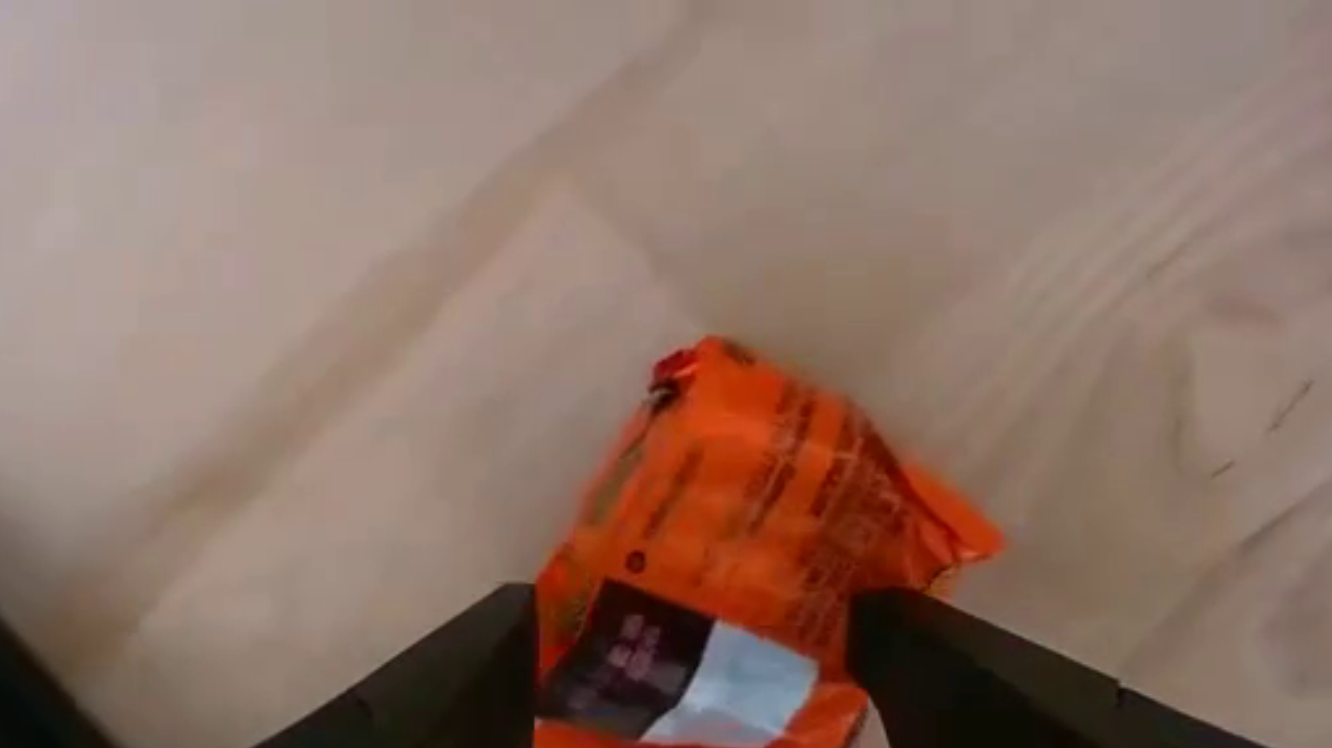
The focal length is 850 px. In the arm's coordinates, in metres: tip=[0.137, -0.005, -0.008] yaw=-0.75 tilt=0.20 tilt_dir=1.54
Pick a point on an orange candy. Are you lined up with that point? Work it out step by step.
Orange candy: at (754, 564)
Spot straight below the gripper: (703, 624)
Gap right in the picture ≈ 0.006 m
Gap up in the picture ≈ 0.011 m
Picture right, in the arm's axes = (cos(yaw), sin(yaw)) = (cos(-0.75), sin(-0.75)) = (0.732, -0.682)
Picture up, in the arm's axes = (-sin(yaw), cos(yaw)) = (0.682, 0.732)
Move = gap right · picture right + gap up · picture up = 0.006 · (0.732, -0.682) + 0.011 · (0.682, 0.732) = (0.012, 0.004) m
Goal = tip + move = (0.137, -0.005) + (0.012, 0.004) = (0.149, -0.001) m
Distance to move = √(0.012² + 0.004²) = 0.013 m
Lined up (within 0.02 m)? 0.013 < 0.02, so yes
